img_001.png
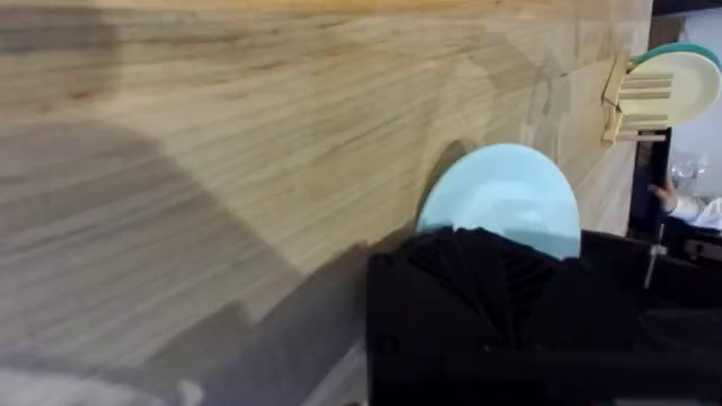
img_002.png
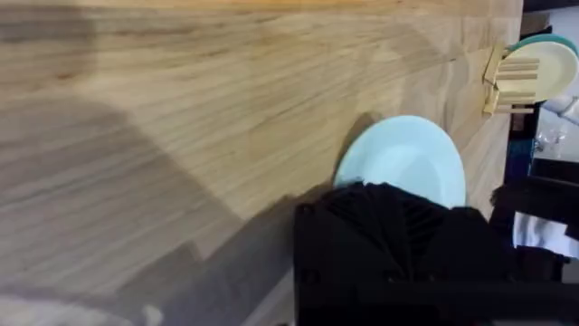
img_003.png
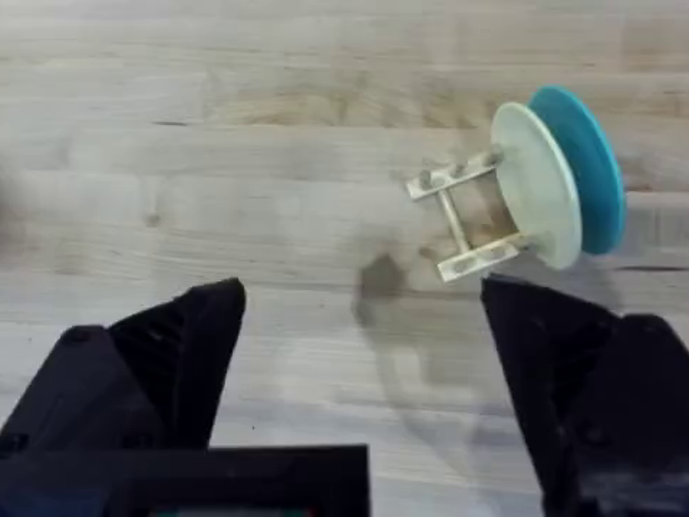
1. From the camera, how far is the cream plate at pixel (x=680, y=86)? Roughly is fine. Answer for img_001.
22 inches.
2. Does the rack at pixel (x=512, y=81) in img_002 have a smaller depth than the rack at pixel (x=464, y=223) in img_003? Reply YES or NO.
NO.
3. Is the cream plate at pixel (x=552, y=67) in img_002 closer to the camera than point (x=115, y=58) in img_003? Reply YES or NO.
NO.
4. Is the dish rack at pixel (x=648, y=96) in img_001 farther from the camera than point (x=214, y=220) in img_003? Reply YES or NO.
YES.
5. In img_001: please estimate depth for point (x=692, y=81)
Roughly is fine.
22 inches.
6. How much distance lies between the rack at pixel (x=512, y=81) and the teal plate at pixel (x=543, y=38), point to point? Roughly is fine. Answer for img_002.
3 inches.
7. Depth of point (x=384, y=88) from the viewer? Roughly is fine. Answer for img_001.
6 inches.
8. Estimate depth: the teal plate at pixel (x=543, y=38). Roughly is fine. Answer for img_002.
21 inches.
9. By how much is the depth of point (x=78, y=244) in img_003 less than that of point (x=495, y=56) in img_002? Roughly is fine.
4 inches.
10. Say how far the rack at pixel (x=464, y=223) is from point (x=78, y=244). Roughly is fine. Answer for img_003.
13 inches.
